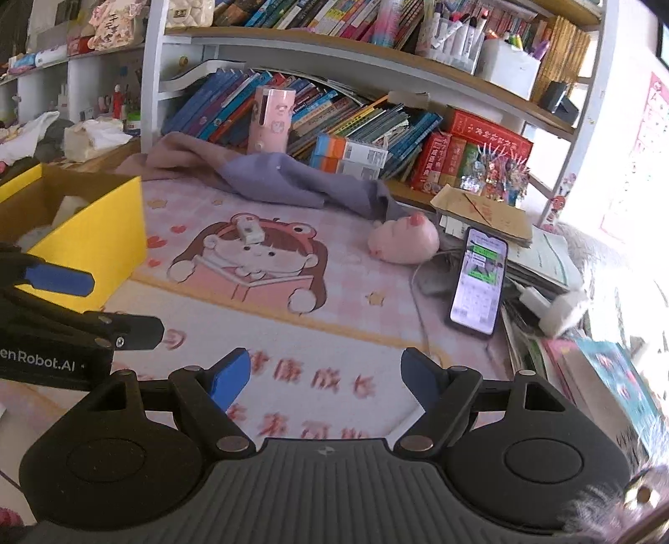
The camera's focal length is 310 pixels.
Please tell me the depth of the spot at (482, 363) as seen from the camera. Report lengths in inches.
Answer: 13.4 in.
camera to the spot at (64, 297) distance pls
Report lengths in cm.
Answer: 22.2 cm.
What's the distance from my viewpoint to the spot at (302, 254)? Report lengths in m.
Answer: 0.443 m.
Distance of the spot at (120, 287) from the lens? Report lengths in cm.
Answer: 31.7 cm.
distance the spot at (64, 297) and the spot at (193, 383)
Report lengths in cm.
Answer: 25.5 cm.
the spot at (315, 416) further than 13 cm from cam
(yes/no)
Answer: Yes.
